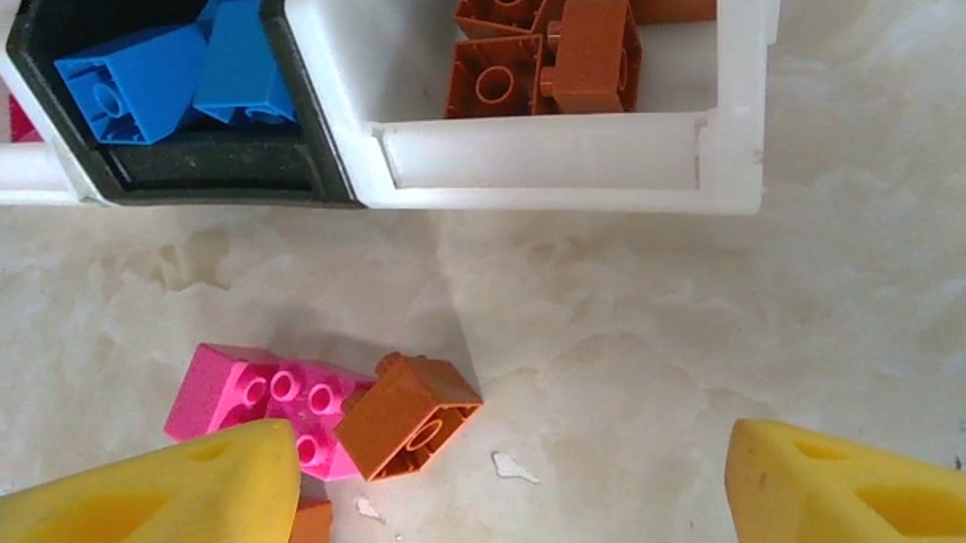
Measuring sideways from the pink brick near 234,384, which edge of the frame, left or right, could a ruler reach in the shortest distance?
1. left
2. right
1.

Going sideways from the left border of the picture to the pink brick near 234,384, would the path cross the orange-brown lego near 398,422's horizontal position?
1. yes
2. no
2.

